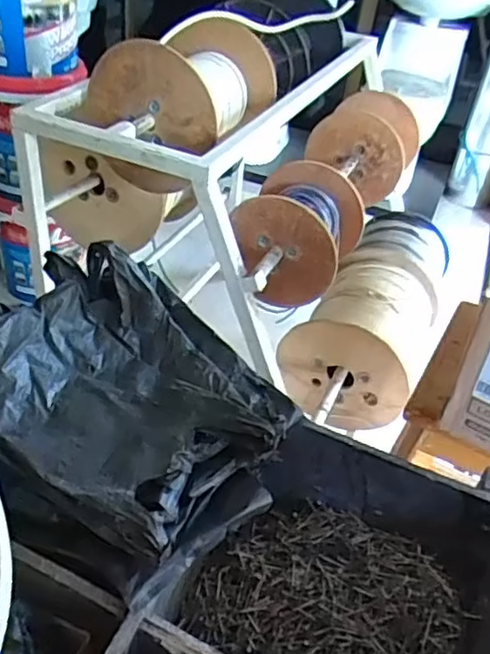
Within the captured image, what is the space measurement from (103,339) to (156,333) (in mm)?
60

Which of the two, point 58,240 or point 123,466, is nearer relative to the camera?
point 123,466

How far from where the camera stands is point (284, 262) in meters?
1.103

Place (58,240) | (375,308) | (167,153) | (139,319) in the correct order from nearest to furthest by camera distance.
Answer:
1. (139,319)
2. (167,153)
3. (375,308)
4. (58,240)

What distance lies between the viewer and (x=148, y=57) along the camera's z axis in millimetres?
1007

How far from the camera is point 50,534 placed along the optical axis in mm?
599

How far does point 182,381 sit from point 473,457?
0.431 m

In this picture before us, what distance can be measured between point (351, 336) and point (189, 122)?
0.564 m

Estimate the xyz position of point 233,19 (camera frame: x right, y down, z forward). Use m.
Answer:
(-0.023, -0.589, 1.188)

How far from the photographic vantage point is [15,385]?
0.611m

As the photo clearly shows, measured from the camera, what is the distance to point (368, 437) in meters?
1.431

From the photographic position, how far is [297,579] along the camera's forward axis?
2.362ft

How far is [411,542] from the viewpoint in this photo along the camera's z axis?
0.737m

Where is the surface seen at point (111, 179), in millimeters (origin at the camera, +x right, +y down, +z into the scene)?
(-283, -313, 1304)

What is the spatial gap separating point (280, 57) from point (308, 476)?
37.72 inches

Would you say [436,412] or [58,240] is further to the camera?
[58,240]

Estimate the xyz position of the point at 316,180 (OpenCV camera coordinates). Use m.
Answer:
(0.133, -0.276, 1.177)

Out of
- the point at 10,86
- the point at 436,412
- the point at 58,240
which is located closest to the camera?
the point at 436,412

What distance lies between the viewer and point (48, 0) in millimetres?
1535

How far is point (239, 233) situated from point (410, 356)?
58.8cm

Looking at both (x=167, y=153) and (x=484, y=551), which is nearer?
(x=484, y=551)

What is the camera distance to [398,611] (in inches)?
26.42

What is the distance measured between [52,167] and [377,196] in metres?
0.760
